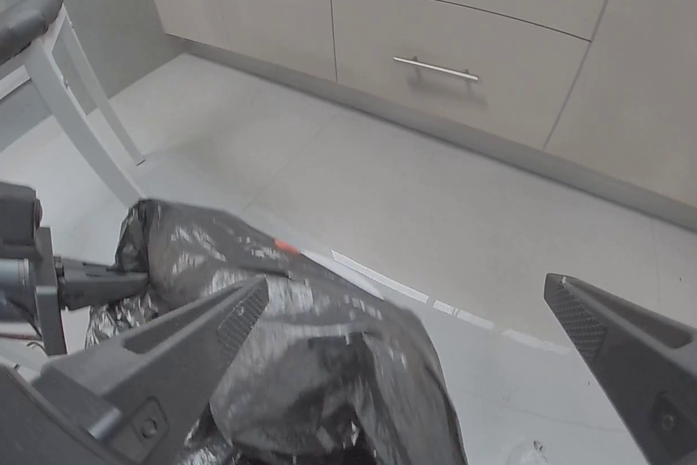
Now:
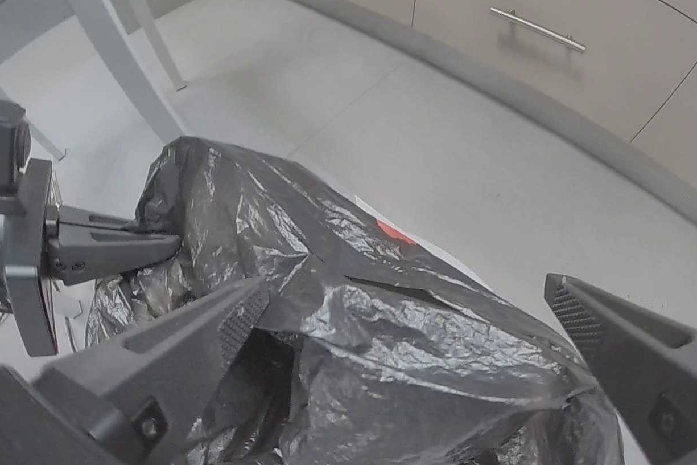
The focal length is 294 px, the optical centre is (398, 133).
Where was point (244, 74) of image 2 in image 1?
[196, 143]
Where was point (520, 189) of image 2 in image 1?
[452, 210]
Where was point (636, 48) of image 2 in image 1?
[524, 68]
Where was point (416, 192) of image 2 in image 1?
[356, 228]
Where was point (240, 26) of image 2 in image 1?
[189, 98]
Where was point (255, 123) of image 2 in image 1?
[210, 187]
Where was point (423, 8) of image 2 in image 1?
[343, 64]
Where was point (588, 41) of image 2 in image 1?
[482, 71]
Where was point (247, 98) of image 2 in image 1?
[201, 164]
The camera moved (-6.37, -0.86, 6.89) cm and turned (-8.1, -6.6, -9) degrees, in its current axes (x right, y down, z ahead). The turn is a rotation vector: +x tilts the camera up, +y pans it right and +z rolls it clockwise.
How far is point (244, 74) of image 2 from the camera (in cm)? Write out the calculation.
In image 1: (196, 143)
Lens distortion: too large to triangulate
Depth ≈ 61.8 cm
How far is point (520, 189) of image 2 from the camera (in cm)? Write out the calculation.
In image 1: (452, 210)
Lens distortion: too large to triangulate
Depth ≈ 48.2 cm
